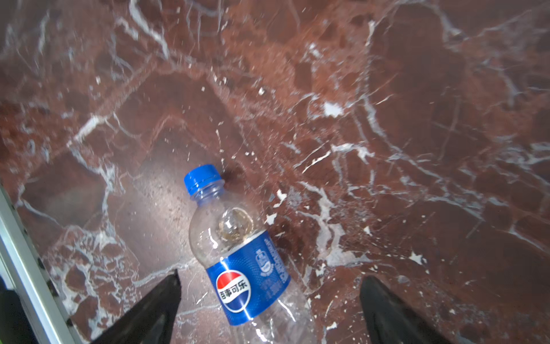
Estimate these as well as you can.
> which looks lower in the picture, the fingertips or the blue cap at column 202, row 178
the fingertips
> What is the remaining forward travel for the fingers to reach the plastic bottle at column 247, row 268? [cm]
3 cm
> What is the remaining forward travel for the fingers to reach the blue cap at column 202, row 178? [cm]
8 cm
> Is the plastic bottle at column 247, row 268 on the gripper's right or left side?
left
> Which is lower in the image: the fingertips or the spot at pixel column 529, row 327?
the spot at pixel column 529, row 327
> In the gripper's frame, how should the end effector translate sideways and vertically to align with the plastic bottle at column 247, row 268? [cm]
left 1 cm, down 3 cm
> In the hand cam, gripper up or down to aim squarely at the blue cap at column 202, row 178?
up
